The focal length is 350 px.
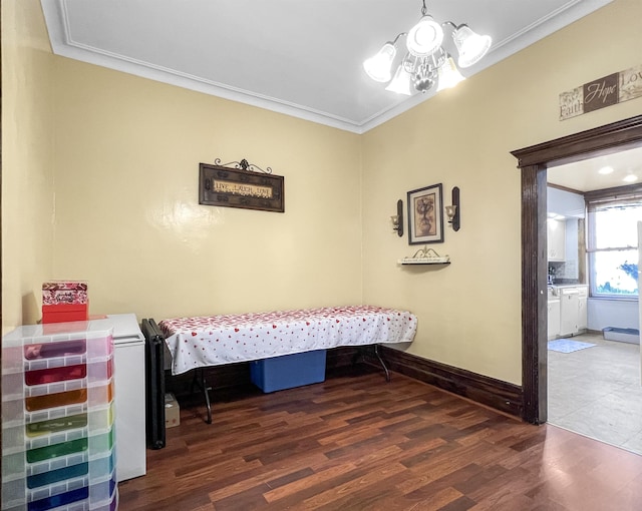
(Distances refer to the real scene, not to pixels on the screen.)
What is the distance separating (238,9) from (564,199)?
624 centimetres

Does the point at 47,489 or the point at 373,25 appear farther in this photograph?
the point at 373,25

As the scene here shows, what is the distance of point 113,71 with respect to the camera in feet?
9.89

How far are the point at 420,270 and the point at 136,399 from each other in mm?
2720

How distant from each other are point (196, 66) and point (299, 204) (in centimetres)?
164

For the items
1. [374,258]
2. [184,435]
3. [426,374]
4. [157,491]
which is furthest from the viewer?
[374,258]

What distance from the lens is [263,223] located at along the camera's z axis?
3732 millimetres

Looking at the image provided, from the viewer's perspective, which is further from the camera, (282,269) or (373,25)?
(282,269)

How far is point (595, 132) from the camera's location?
2307 mm

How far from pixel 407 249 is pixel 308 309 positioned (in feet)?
4.17

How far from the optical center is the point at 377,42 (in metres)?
2.80

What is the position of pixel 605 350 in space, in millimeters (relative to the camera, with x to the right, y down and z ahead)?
(4037, 1346, 5023)

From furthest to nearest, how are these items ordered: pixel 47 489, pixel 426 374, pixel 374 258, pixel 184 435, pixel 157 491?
pixel 374 258, pixel 426 374, pixel 184 435, pixel 157 491, pixel 47 489

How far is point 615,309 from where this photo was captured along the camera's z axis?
6047 millimetres

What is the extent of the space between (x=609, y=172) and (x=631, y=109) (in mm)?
3972

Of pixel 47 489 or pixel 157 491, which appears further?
pixel 157 491

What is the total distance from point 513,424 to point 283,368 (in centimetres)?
191

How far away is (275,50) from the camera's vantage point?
2895 mm

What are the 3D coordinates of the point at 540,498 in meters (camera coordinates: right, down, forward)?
(1.11, 1.23, 1.80)

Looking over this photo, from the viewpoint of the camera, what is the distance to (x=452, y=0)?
2.38 m

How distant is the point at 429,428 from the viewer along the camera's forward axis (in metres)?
2.54

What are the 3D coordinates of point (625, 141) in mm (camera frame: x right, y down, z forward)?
(1885, -705, 2191)

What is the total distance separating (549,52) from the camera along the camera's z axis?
2576 millimetres
